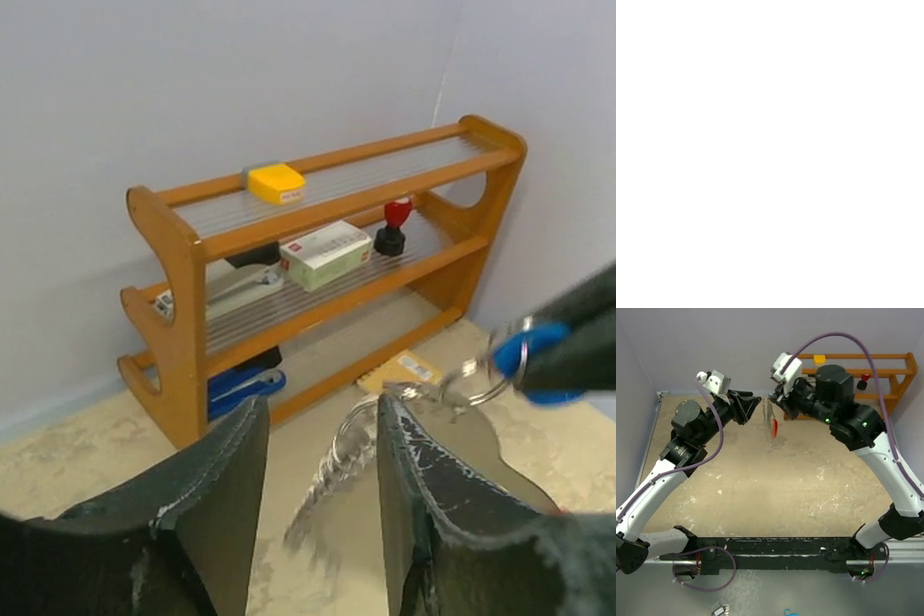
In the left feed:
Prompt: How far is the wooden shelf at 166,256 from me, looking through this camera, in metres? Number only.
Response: 0.459

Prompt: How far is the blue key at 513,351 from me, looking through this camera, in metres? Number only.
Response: 0.134

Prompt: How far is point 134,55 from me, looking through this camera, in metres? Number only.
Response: 0.520

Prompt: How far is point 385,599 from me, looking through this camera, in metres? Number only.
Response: 0.518

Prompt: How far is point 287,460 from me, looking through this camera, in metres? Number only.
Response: 0.635

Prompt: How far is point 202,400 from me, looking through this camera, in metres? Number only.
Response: 0.530

